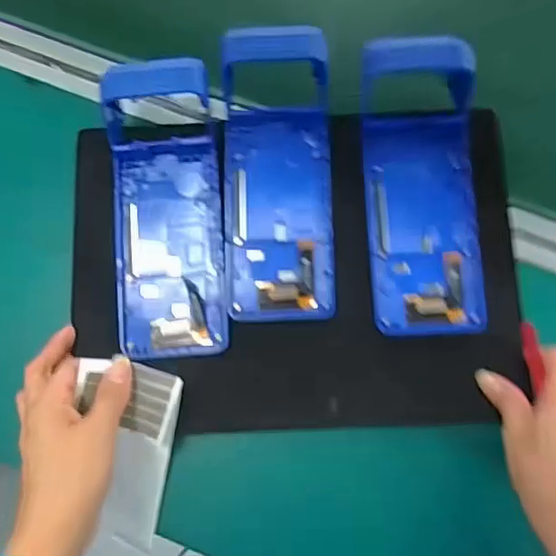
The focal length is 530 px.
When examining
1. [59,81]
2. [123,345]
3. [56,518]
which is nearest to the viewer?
[56,518]

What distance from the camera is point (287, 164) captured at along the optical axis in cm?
42.3

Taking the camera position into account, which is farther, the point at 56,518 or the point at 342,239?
the point at 342,239

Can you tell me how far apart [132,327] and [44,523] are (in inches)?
5.81

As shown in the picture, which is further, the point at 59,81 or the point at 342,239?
the point at 59,81

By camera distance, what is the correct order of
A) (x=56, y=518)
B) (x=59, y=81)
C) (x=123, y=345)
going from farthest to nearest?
(x=59, y=81)
(x=123, y=345)
(x=56, y=518)

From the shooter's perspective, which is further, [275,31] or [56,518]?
[275,31]

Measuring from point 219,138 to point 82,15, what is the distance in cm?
59.2

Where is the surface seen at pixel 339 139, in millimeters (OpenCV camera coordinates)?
(49, -110, 420)

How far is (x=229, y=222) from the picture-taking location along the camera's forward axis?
412 millimetres

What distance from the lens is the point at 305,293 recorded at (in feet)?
1.32

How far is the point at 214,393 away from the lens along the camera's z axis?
398 mm

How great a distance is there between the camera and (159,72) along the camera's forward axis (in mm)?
401

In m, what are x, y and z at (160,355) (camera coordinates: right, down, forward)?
(-0.088, 0.058, 0.399)

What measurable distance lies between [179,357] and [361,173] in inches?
7.89

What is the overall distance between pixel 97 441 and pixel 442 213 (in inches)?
11.57

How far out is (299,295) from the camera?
1.321ft

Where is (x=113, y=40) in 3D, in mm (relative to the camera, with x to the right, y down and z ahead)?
(-276, -400, 890)

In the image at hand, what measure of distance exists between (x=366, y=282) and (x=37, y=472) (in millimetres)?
254

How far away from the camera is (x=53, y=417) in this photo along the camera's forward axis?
326mm

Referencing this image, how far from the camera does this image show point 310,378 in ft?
1.35

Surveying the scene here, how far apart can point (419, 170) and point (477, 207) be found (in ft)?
0.17

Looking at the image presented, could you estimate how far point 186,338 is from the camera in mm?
402
